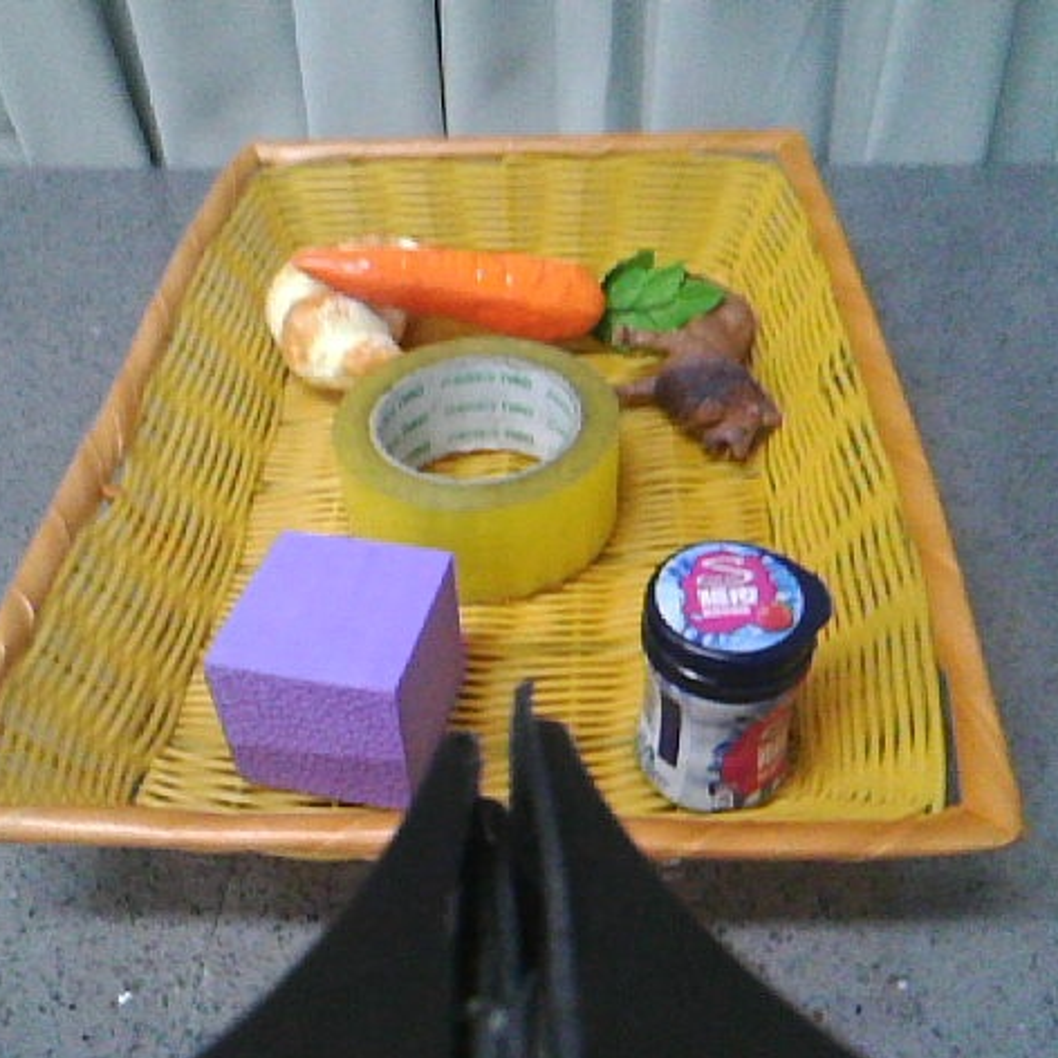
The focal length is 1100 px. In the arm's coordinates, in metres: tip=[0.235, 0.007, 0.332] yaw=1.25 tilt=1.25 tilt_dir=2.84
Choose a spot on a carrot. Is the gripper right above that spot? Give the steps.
Carrot: at (449, 283)
Going straight down, the gripper lands: below the picture
Offset right in the picture ≈ -0.028 m
Offset up in the picture ≈ 0.369 m
Picture right, in the arm's axes = (cos(yaw), sin(yaw)) = (cos(1.25), sin(1.25)) = (0.315, 0.949)
Picture up, in the arm's axes = (-sin(yaw), cos(yaw)) = (-0.949, 0.315)
Move = offset right × picture right + offset up × picture up = -0.028 × (0.315, 0.949) + 0.369 × (-0.949, 0.315) = (-0.359, 0.090) m
Target = tip + move = (0.235, 0.007) + (-0.359, 0.090) = (-0.124, 0.097) m
Length of the move = √((-0.359)² + 0.090²) = 0.370 m
Lined up (within 0.02 m)? 0.370 ≥ 0.02, so no
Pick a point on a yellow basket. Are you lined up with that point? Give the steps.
Yellow basket: at (90, 541)
Going straight down, the gripper lands: below the picture
Offset right in the picture ≈ -0.150 m
Offset up in the picture ≈ 0.220 m
Picture right, in the arm's axes = (cos(yaw), sin(yaw)) = (cos(1.25), sin(1.25)) = (0.315, 0.949)
Picture up, in the arm's axes = (-sin(yaw), cos(yaw)) = (-0.949, 0.315)
Move = offset right × picture right + offset up × picture up = -0.150 × (0.315, 0.949) + 0.220 × (-0.949, 0.315) = (-0.256, -0.073) m
Target = tip + move = (0.235, 0.007) + (-0.256, -0.073) = (-0.021, -0.066) m
Length of the move = √((-0.256)² + (-0.073)²) = 0.266 m
Lined up (within 0.02 m)? 0.266 ≥ 0.02, so no
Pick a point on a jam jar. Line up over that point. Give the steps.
Jam jar: at (731, 675)
Going straight down, the gripper lands: below the picture
Offset right in the picture ≈ 0.053 m
Offset up in the picture ≈ 0.128 m
Picture right, in the arm's axes = (cos(yaw), sin(yaw)) = (cos(1.25), sin(1.25)) = (0.315, 0.949)
Picture up, in the arm's axes = (-sin(yaw), cos(yaw)) = (-0.949, 0.315)
Move = offset right × picture right + offset up × picture up = 0.053 × (0.315, 0.949) + 0.128 × (-0.949, 0.315) = (-0.105, 0.091) m
Target = tip + move = (0.235, 0.007) + (-0.105, 0.091) = (0.130, 0.098) m
Length of the move = √((-0.105)² + 0.091²) = 0.139 m
Lined up before moving (within 0.02 m)? 0.139 ≥ 0.02, so no
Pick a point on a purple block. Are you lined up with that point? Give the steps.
Purple block: at (337, 664)
Going straight down, the gripper lands: below the picture
Offset right in the picture ≈ -0.055 m
Offset up in the picture ≈ 0.145 m
Picture right, in the arm's axes = (cos(yaw), sin(yaw)) = (cos(1.25), sin(1.25)) = (0.315, 0.949)
Picture up, in the arm's axes = (-sin(yaw), cos(yaw)) = (-0.949, 0.315)
Move = offset right × picture right + offset up × picture up = -0.055 × (0.315, 0.949) + 0.145 × (-0.949, 0.315) = (-0.155, -0.007) m
Target = tip + move = (0.235, 0.007) + (-0.155, -0.007) = (0.080, 0.000) m
Length of the move = √((-0.155)² + (-0.007)²) = 0.155 m
Lined up (within 0.02 m)? 0.155 ≥ 0.02, so no
